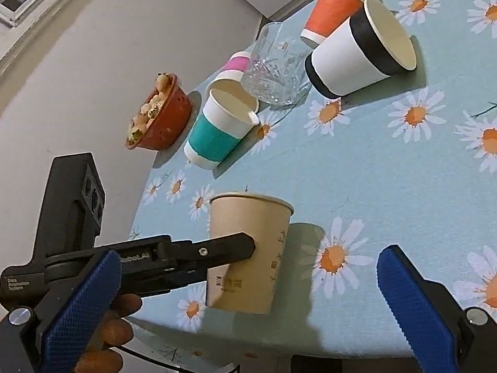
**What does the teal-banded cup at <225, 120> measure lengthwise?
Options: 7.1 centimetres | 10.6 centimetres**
10.6 centimetres

